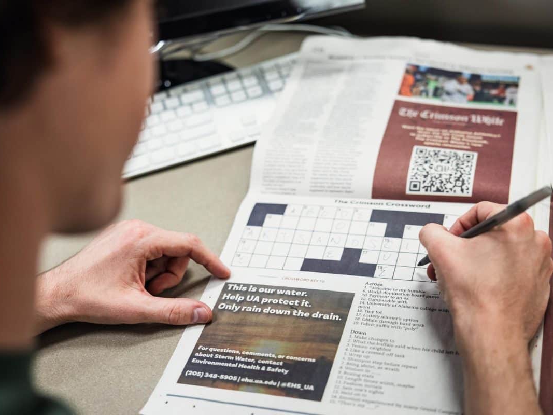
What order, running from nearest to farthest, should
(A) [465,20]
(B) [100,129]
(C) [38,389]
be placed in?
(B) [100,129] → (C) [38,389] → (A) [465,20]

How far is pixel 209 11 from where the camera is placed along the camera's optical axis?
105cm

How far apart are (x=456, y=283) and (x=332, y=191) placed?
0.26 metres

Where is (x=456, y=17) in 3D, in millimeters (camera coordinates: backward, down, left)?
(-1182, -342, -324)

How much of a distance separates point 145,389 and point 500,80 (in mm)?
698

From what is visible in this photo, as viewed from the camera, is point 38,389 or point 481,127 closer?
point 38,389

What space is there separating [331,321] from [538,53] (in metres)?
0.67

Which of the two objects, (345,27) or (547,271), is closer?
(547,271)

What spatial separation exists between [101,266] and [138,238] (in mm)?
54

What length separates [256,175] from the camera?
35.5 inches

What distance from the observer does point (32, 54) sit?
34 centimetres

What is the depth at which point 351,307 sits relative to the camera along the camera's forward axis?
0.70 meters

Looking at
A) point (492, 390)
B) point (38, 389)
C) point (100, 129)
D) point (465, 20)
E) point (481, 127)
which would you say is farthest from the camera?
point (465, 20)

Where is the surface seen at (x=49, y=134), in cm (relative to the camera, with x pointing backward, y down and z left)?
(-37, -4, 13)

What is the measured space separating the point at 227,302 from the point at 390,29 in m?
0.72

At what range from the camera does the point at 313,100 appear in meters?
1.02

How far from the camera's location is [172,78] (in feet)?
3.70

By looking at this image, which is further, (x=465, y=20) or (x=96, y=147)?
(x=465, y=20)

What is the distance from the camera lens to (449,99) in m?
0.98

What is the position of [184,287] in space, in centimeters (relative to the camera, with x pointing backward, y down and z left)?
(-78, 10, 11)

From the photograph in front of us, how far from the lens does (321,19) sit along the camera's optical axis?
1265 mm

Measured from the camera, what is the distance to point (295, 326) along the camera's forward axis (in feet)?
2.28

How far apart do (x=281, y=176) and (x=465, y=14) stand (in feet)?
1.74
